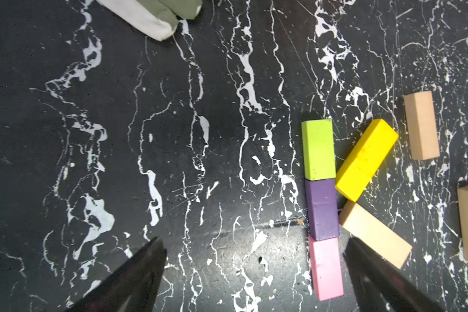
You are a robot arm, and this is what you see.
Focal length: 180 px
Between the purple block @ [322, 201] and the yellow block @ [356, 172], which object is physically bigger?
yellow block

How wide must the gripper open to fit around the purple block @ [322, 201] in m? A rough figure will do.
0.03

What's the actual width across the green block @ [318, 136] in m? A rough figure will do.
0.03

